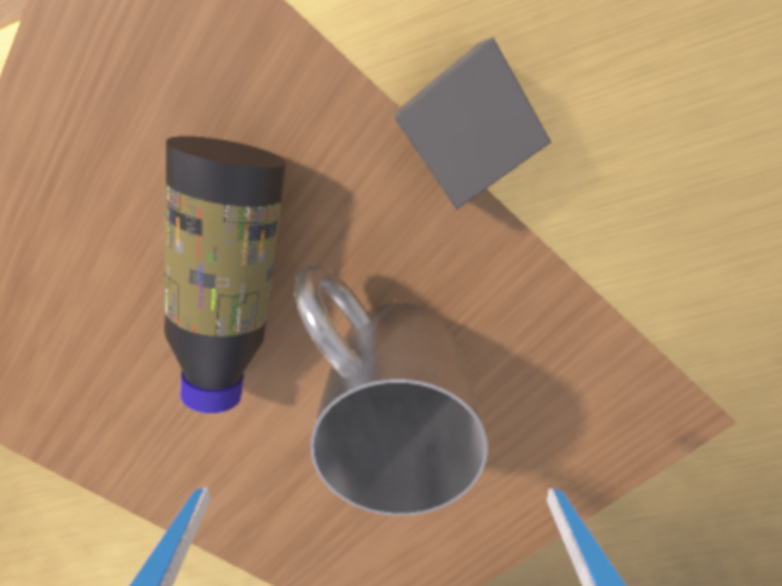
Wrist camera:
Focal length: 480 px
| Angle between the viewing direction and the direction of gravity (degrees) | 23 deg |
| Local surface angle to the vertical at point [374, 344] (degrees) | 2 deg |
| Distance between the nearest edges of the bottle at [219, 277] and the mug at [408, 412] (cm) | 1.7 cm |
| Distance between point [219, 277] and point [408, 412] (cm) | 12.5 cm |
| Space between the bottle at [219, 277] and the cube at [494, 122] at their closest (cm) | 4.7 cm |
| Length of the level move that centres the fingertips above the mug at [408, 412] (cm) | 2.1 cm |
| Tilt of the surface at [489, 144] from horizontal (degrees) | 0 deg |
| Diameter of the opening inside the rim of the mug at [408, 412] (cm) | 6.7 cm |
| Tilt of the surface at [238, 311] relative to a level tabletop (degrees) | 39 deg |
